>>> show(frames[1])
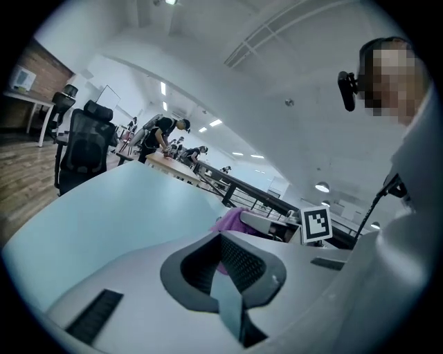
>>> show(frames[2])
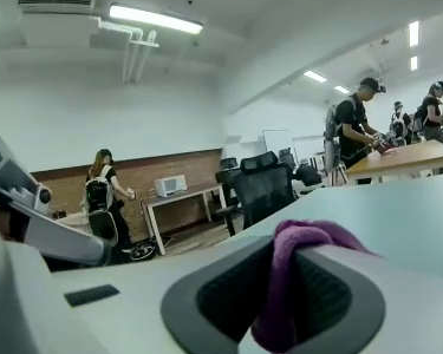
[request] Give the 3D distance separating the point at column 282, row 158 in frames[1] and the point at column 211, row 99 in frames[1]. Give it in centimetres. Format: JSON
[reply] {"estimate_cm": 281}
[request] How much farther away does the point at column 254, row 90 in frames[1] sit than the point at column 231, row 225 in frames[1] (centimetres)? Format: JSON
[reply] {"estimate_cm": 192}
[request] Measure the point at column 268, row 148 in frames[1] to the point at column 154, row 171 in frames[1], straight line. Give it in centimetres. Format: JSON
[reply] {"estimate_cm": 304}
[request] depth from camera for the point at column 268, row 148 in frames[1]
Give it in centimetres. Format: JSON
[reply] {"estimate_cm": 293}
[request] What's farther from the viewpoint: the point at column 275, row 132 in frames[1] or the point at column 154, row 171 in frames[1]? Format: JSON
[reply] {"estimate": "point at column 275, row 132 in frames[1]"}
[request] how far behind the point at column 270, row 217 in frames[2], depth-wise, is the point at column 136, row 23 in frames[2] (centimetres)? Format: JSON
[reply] {"estimate_cm": 143}
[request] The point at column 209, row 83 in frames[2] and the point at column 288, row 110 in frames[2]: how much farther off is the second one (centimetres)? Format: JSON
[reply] {"estimate_cm": 104}
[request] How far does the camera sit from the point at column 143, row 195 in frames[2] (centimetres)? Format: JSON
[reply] {"estimate_cm": 321}
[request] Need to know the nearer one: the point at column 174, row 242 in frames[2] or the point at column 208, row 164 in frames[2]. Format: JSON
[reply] {"estimate": "point at column 174, row 242 in frames[2]"}
